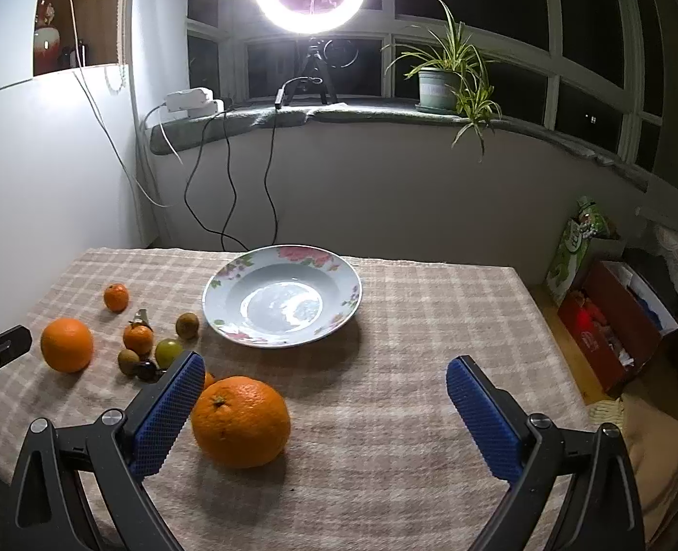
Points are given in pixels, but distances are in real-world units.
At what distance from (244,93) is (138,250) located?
110.5 centimetres

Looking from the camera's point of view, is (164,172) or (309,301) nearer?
(309,301)

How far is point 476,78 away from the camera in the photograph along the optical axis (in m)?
0.482

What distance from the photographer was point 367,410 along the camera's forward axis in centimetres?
24.5

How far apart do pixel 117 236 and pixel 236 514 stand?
2.287 feet

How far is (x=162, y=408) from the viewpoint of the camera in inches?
2.73

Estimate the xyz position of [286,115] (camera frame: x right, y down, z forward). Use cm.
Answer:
(-11.0, -34.8, 57.3)

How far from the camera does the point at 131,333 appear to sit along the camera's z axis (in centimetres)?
26.2

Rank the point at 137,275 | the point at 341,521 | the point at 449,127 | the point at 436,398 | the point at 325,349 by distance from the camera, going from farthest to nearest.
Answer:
the point at 449,127 → the point at 137,275 → the point at 325,349 → the point at 436,398 → the point at 341,521

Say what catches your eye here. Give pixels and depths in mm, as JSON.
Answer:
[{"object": "green bag", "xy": [577, 247], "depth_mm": 622}, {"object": "small mandarin", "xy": [115, 298], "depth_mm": 320}, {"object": "potted plant", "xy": [440, 87], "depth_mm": 561}, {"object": "flowered plate", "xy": [283, 302], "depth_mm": 351}, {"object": "leaf", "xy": [142, 317], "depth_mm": 284}, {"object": "table", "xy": [417, 401], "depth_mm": 251}]

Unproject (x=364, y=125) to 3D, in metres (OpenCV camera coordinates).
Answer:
(0.059, -0.323, 0.587)

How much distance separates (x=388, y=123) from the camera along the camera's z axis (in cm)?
58.0

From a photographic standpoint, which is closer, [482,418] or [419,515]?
[482,418]

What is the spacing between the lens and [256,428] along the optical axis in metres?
0.175

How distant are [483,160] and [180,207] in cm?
77.8

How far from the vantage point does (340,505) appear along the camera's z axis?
0.562 ft

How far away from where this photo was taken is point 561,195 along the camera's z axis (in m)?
0.626

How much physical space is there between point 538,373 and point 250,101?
1490 millimetres
